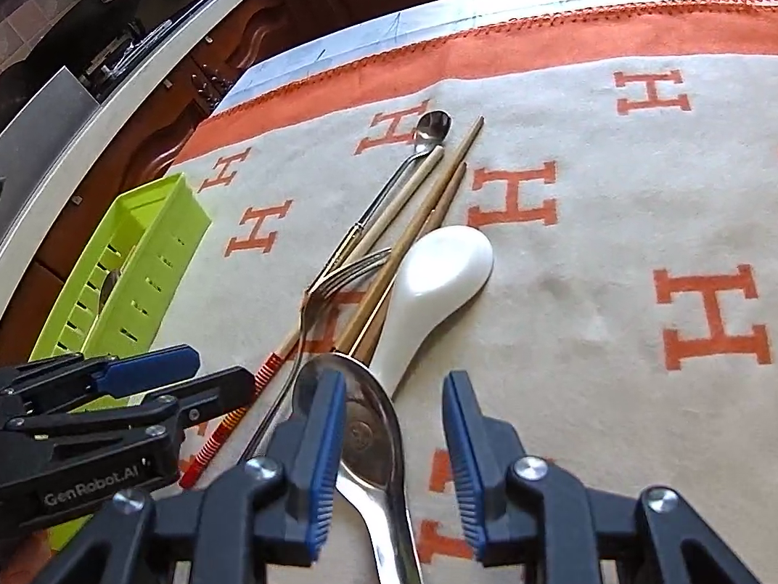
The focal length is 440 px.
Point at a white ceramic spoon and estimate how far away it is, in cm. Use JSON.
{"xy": [445, 268], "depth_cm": 18.9}
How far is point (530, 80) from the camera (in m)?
0.268
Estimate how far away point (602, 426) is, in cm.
13.8
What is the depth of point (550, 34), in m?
0.294
